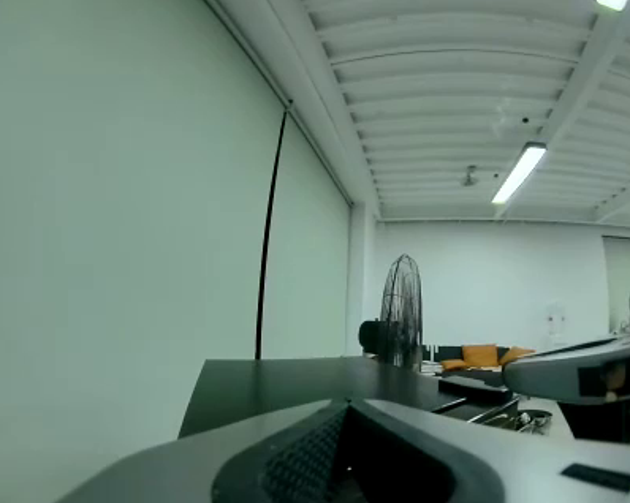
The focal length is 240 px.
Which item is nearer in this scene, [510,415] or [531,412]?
[510,415]

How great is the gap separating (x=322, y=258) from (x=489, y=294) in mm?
2754

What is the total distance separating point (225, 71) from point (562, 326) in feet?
15.780

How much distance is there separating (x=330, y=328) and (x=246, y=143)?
181.6cm

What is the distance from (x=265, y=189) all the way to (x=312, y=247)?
756mm

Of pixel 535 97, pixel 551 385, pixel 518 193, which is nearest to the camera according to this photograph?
pixel 551 385

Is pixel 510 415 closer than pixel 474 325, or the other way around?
pixel 510 415

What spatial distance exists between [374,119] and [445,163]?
109.4cm

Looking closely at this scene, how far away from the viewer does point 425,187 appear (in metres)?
3.188

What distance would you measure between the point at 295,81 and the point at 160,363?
5.936 ft

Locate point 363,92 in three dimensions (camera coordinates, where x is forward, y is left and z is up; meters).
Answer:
(1.871, -0.381, 1.383)

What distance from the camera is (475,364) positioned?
2.772 meters

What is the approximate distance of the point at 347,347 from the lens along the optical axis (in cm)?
277.1

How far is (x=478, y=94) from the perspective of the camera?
1.565 meters

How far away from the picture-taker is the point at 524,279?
2.843m

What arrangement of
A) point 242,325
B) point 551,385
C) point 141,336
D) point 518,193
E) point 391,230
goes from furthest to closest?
point 391,230 → point 518,193 → point 242,325 → point 141,336 → point 551,385

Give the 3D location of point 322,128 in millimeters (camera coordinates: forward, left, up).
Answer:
(1990, -45, 1066)

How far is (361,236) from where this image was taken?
309.6 cm

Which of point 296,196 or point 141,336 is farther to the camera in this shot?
point 296,196

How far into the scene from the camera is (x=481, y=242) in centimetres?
326.7

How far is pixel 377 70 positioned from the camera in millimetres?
1627

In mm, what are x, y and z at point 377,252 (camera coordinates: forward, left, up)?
(3903, -1038, -3)

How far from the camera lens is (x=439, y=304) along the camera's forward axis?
10.869ft
